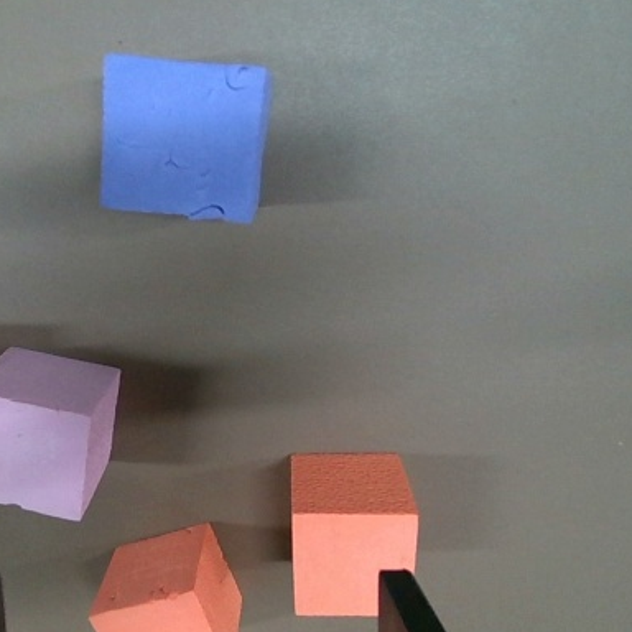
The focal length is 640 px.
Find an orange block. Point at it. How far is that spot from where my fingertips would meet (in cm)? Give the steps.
Where the fingertips would meet: pixel (191, 579), depth ≈ 16.4 cm
Orange block: pixel (167, 609), depth ≈ 32.8 cm
Ahead = object depth - fingertip depth = 32.8 - 16.4 = 16.4 cm
Right of the fingertips ≈ -2.4 cm
Down from the fingertips ≈ 7.5 cm
Total distance = √(ahead² + right² + down²) = √(16.4² + (-2.4)² + 7.5²) = 18.2 cm
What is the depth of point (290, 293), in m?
0.325
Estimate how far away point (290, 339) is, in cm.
33.4
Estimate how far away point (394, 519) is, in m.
0.298
